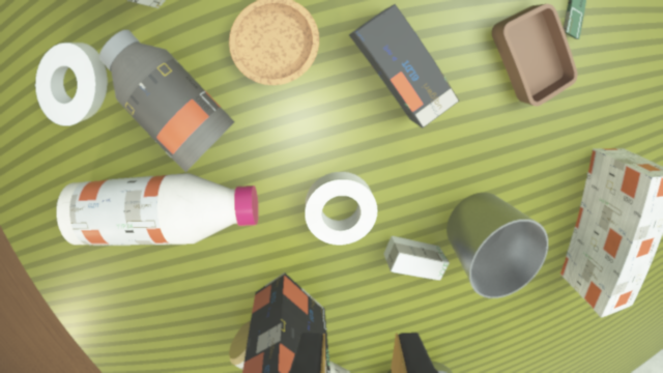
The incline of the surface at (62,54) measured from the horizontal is 0°.
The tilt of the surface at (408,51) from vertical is 90°.
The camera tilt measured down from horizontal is 68°.
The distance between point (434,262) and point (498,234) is 3 inches.
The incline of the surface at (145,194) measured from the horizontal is 51°.
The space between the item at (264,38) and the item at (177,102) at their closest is 1 inch.
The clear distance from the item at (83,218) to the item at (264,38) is 3 inches.
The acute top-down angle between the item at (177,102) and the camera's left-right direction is 49°.
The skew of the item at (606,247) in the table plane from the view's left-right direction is 88°.
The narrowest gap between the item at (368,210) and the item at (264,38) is 3 inches.
